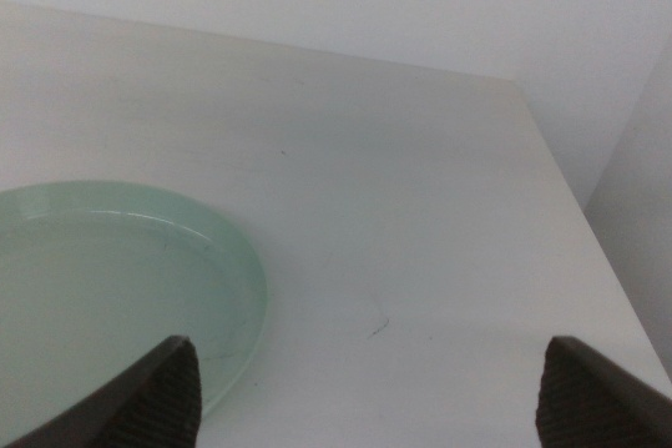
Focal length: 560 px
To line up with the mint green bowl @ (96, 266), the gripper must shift left.
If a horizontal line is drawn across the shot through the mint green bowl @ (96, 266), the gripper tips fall below it.
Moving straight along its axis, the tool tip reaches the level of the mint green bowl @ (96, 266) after 17.8 centimetres.
